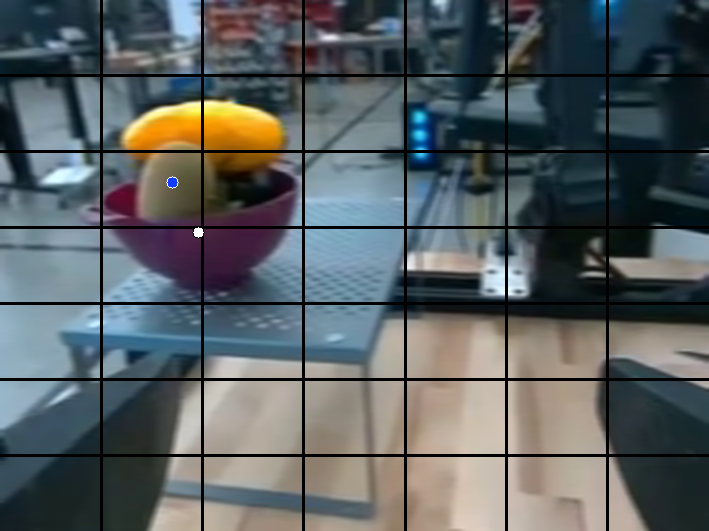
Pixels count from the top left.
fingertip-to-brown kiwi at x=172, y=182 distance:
374 millimeters.
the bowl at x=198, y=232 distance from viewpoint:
421 millimeters.
